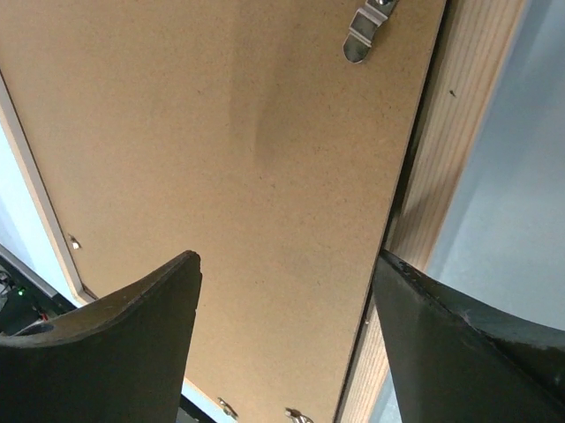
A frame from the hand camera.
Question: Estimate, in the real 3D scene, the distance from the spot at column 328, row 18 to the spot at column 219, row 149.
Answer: 0.083 m

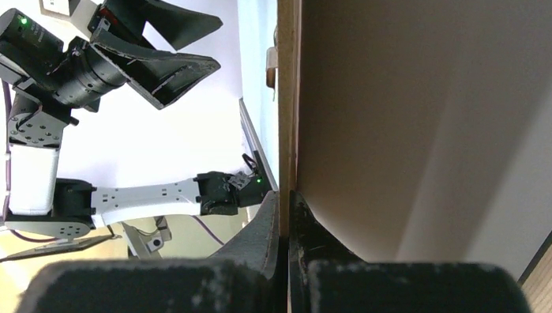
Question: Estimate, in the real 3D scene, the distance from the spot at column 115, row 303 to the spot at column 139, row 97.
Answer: 0.919 m

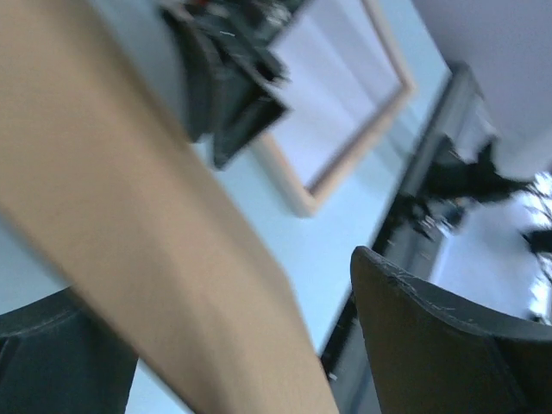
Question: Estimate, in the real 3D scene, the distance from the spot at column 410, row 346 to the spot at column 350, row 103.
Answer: 0.479 m

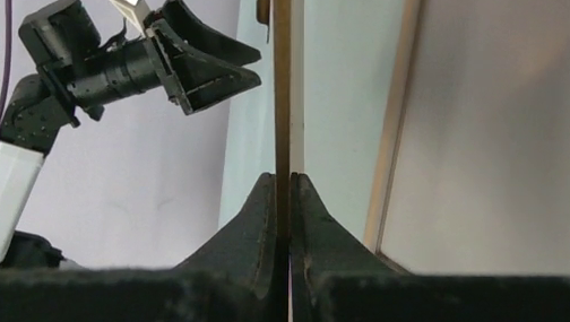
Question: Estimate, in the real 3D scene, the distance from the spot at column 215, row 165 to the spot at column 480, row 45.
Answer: 0.812 m

